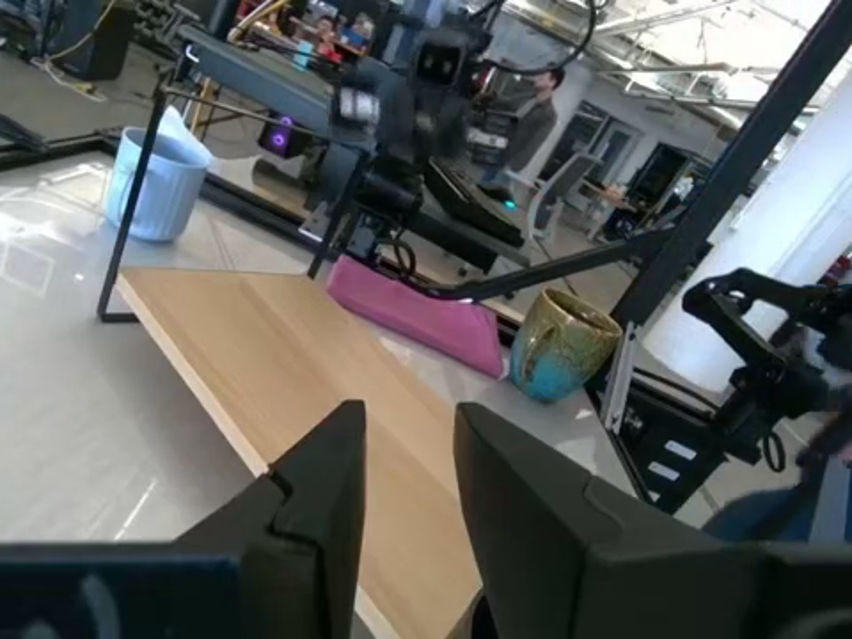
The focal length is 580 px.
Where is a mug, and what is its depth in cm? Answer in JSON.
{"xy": [565, 343], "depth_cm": 64.9}
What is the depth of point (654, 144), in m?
3.99
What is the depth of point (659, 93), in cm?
417.1
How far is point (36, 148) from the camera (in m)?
0.63
